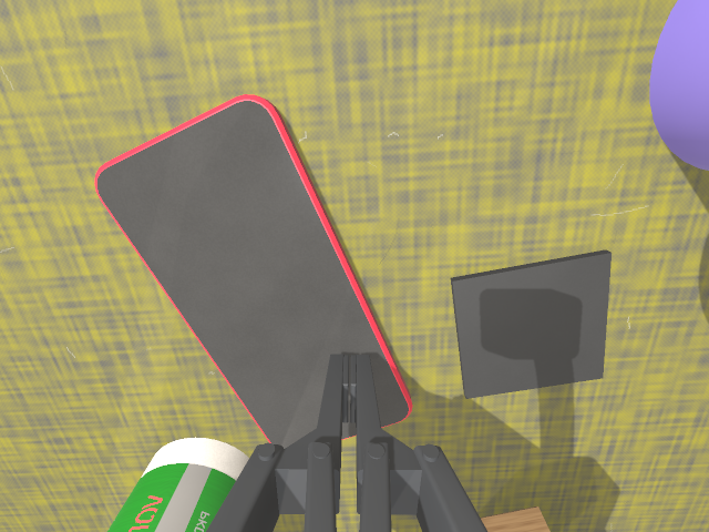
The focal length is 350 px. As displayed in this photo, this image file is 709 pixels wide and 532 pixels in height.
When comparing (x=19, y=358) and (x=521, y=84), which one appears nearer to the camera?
(x=521, y=84)

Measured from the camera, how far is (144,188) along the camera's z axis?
126 mm

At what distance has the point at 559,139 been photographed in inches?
4.95

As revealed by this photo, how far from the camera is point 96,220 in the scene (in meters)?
0.139

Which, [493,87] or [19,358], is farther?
[19,358]

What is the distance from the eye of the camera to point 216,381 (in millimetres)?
169

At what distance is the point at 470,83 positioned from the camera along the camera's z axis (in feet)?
0.392

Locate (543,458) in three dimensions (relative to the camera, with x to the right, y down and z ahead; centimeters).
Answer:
(10.0, 10.2, 18.5)

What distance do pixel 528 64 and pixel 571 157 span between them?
0.037m

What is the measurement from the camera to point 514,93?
120mm

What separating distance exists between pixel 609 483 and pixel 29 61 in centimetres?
32.2

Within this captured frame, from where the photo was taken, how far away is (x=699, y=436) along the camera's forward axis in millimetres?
178

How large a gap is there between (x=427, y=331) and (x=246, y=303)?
3.12 inches

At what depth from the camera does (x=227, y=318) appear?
146mm

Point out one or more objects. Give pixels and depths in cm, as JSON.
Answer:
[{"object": "phone", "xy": [250, 263], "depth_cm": 13.6}, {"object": "tile", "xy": [533, 324], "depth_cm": 15.0}]

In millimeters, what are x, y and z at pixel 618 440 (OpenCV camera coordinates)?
(136, 90, 180)

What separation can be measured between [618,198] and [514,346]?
71mm

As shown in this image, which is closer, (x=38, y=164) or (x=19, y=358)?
(x=38, y=164)
